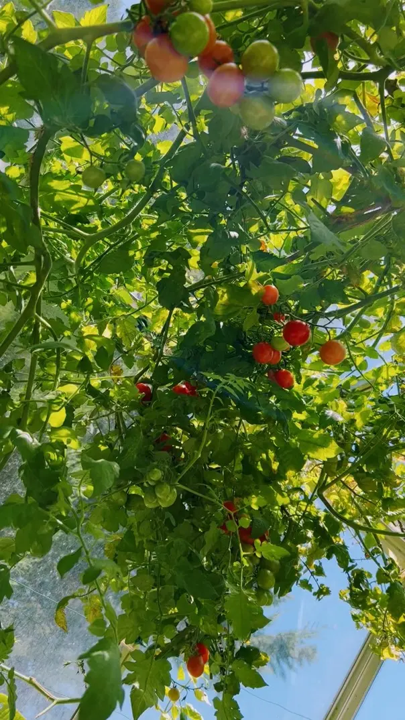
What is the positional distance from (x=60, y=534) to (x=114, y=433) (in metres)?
0.69

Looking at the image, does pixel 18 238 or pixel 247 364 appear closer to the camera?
pixel 18 238

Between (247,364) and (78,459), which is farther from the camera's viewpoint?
(78,459)

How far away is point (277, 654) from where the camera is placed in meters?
1.84

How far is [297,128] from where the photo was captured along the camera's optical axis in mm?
480

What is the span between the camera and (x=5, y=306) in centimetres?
82

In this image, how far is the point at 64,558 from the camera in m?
0.48

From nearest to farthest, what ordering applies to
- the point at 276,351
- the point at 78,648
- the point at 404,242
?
1. the point at 404,242
2. the point at 276,351
3. the point at 78,648

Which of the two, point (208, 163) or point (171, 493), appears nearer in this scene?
point (208, 163)

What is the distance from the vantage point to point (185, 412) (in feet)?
2.38

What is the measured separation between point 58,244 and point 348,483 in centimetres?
79

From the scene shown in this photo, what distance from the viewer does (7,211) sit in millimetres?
455

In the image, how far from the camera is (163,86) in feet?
2.33

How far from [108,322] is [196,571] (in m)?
0.44

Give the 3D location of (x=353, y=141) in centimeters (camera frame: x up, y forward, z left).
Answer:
(28, 63, -19)

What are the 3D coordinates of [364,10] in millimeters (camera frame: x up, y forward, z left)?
(290, 410, -134)

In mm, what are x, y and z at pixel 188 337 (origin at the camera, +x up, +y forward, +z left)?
(32, 698, 20)

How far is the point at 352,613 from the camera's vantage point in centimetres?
126

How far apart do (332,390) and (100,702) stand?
2.03 feet

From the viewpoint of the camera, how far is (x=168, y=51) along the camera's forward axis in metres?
0.36

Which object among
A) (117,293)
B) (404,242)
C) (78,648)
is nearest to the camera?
(404,242)

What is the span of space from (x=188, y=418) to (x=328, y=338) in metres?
0.29

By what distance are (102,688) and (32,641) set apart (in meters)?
1.29
